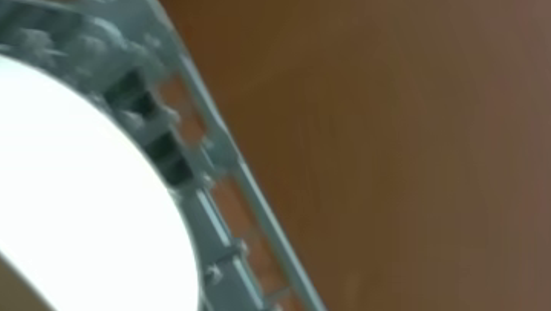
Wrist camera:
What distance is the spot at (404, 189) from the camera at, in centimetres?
56.1
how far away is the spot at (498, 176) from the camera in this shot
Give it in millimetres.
535
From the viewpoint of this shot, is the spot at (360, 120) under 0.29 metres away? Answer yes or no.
no
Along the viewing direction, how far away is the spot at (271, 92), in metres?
0.592
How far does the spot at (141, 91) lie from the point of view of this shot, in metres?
0.406
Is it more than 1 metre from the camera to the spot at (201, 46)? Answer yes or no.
no
